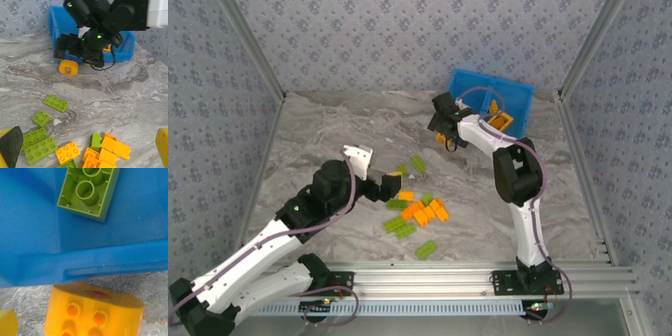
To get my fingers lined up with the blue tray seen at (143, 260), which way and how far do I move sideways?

right 0.019 metres

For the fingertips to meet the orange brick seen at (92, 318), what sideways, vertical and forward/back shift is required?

left 0.005 metres, down 0.002 metres, forward 0.001 metres

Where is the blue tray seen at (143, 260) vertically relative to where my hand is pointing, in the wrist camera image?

up 0.035 metres

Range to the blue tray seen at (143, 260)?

0.078 metres

